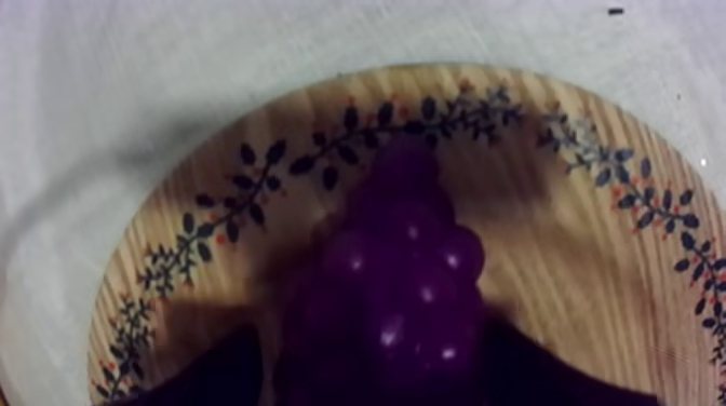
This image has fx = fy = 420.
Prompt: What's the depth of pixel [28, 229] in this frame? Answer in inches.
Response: 7

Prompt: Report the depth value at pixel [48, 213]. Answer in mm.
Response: 166

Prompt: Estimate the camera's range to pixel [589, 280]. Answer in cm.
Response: 14

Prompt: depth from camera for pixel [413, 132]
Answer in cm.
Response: 14

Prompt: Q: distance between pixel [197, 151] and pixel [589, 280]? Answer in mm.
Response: 154

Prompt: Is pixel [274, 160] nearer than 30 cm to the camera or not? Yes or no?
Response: Yes.

